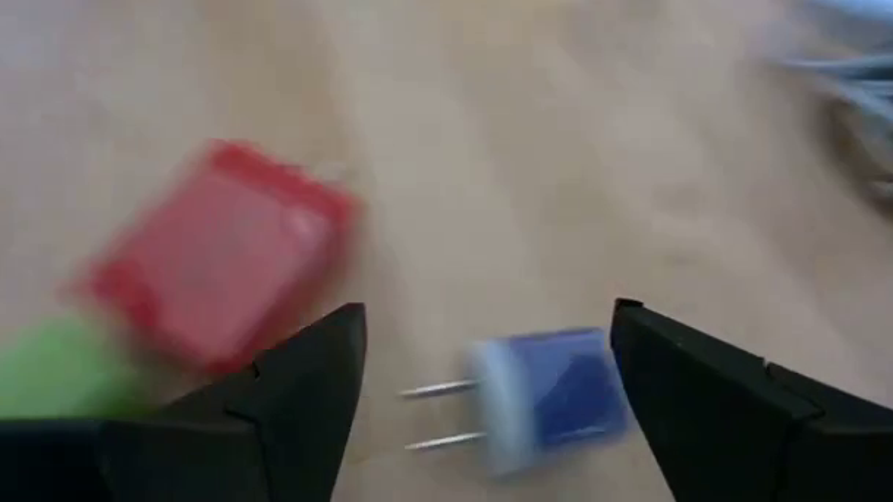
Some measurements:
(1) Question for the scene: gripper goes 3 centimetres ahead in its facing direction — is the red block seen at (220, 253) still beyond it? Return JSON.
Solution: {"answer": false}
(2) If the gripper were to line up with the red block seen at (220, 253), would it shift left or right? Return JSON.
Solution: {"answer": "left"}
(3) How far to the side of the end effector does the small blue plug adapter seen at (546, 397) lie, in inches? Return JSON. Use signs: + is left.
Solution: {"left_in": -0.5}
